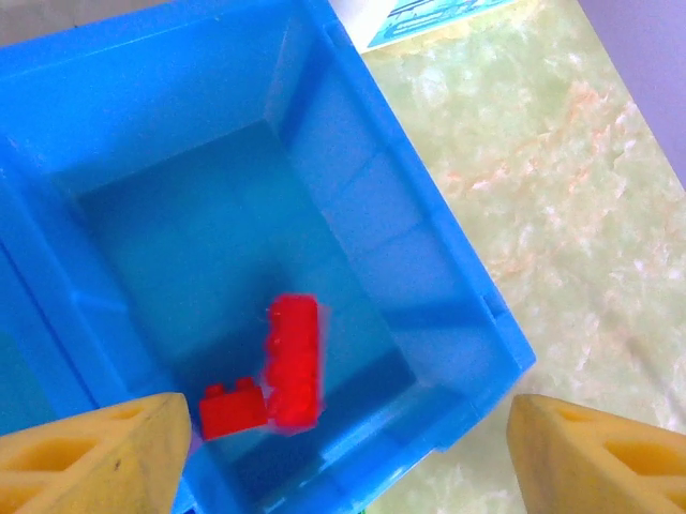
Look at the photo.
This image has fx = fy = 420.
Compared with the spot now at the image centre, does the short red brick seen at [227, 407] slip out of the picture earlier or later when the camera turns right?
earlier
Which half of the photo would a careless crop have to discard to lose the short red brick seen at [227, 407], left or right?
left
